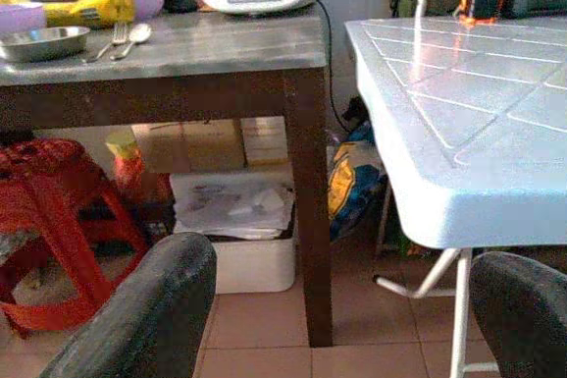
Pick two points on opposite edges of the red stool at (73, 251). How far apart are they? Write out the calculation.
Actual size: about 47.3 cm
Endpoints: (73, 141), (73, 325)
Size in the image = 325 - 141 = 184 px
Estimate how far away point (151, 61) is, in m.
0.60
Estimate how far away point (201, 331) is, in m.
0.09
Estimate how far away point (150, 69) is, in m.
0.58
